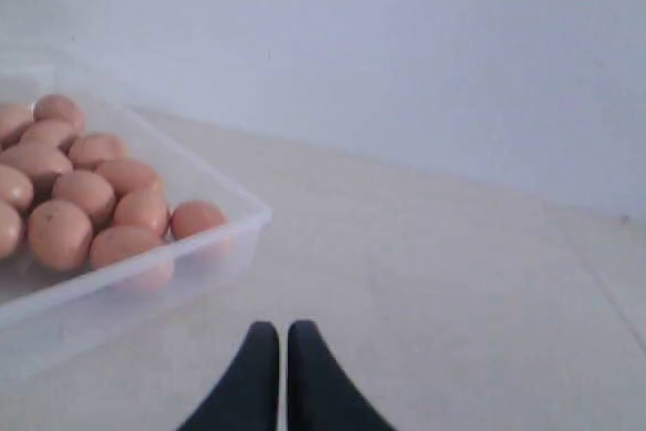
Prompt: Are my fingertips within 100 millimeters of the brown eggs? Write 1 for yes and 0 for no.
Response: 0

